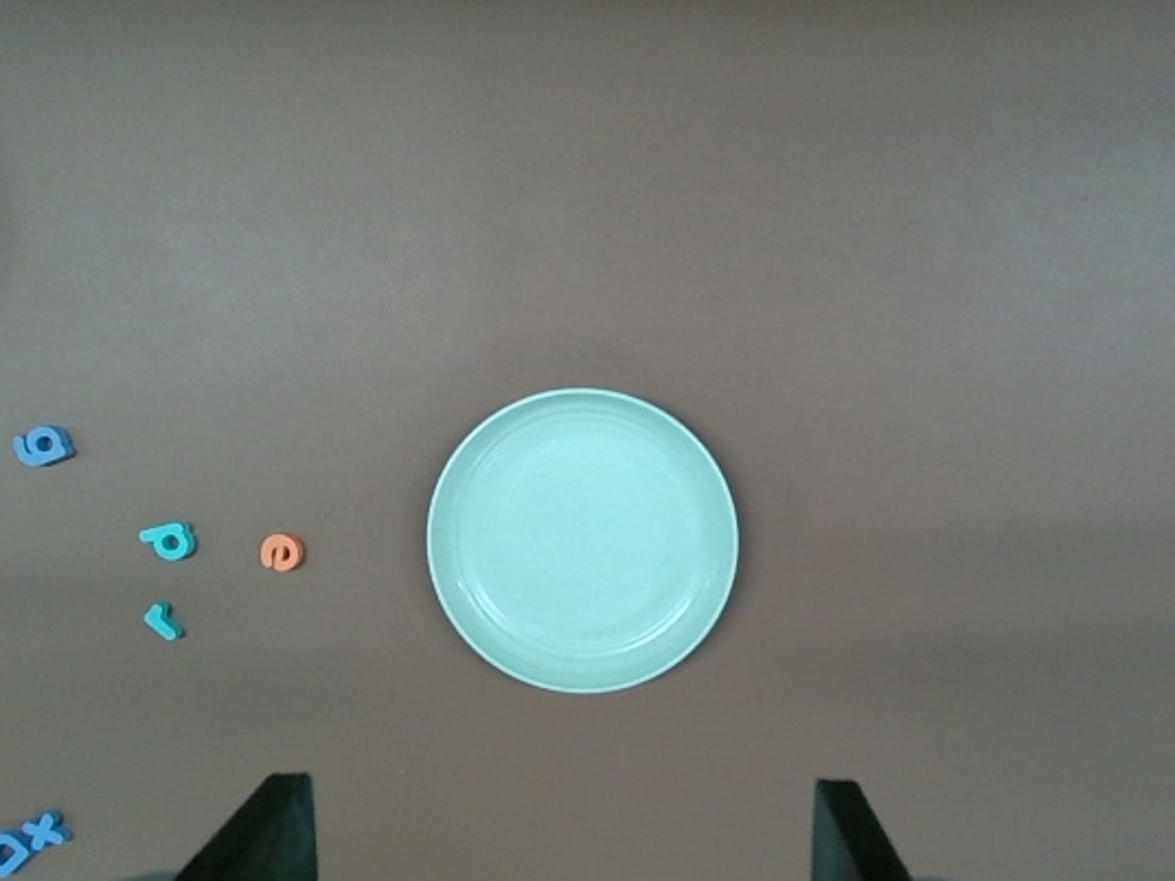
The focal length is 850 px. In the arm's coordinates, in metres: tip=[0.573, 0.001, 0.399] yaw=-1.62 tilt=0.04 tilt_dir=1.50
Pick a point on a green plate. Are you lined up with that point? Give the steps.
Green plate: at (582, 518)
Spot straight below the gripper: (633, 511)
Offset right in the image ≈ -0.034 m
Offset up in the image ≈ -0.005 m
Image right, in the arm's axes = (cos(yaw), sin(yaw)) = (cos(-1.62), sin(-1.62)) = (-0.049, -0.999)
Image up, in the arm's axes = (-sin(yaw), cos(yaw)) = (0.999, -0.049)
Move = offset right × image right + offset up × image up = -0.034 × (-0.049, -0.999) + (-0.005) × (0.999, -0.049) = (-0.003, 0.034) m
Goal = tip + move = (0.573, 0.001) + (-0.003, 0.034) = (0.570, 0.035) m
Distance to move = √((-0.003)² + 0.034²) = 0.034 m
Lined up (within 0.02 m)? 0.034 ≥ 0.02, so no
